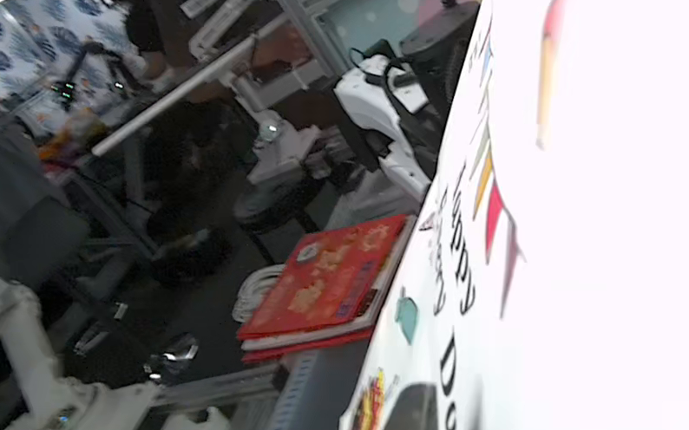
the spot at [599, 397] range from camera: 7.0 cm.
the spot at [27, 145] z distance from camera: 278.3 cm.
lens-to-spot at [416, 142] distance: 49.3 cm.
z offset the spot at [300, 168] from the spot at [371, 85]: 95.0 cm.
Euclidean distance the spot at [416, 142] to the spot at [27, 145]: 265.8 cm.
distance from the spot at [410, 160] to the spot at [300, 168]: 91.4 cm.
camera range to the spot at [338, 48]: 84.1 cm.
